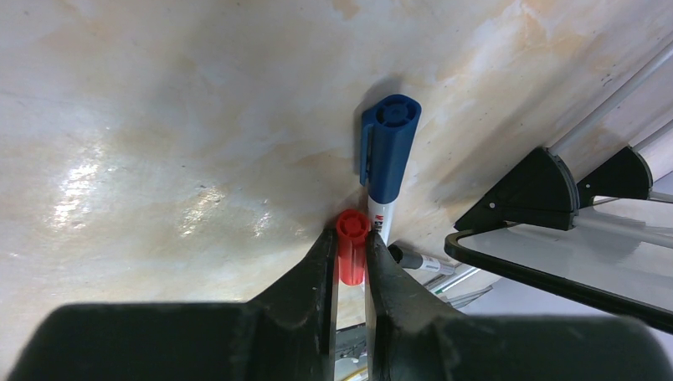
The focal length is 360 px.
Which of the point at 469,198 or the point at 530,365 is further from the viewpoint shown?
the point at 469,198

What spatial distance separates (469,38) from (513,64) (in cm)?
2.7

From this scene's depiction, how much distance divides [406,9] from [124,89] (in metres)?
0.056

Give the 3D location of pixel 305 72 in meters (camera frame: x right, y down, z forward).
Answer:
(-0.007, -0.025, 0.076)

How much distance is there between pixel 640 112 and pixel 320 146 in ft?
0.732

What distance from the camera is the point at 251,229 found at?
0.389 feet

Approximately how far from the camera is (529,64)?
0.112 metres

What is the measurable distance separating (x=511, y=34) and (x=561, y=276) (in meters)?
0.084

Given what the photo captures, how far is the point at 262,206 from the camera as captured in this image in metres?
0.110

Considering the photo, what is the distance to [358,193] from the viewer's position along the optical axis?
0.434ft

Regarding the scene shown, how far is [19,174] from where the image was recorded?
0.219 ft

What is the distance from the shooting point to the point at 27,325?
0.106 m

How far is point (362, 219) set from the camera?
13.7 cm

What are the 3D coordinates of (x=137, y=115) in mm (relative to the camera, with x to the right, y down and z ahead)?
(-36, -14, 67)

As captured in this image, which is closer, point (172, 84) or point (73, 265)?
point (172, 84)

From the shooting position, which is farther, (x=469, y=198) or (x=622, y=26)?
(x=469, y=198)

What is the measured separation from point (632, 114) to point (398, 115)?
199 millimetres

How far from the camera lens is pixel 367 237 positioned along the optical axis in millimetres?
136

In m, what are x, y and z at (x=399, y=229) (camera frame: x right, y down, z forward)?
(0.032, 0.020, 0.184)

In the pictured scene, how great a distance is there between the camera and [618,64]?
0.142 meters

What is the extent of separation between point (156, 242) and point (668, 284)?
167mm

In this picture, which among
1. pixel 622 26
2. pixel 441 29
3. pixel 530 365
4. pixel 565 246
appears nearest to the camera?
pixel 530 365

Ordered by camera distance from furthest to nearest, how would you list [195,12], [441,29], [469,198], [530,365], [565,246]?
[469,198], [565,246], [441,29], [195,12], [530,365]
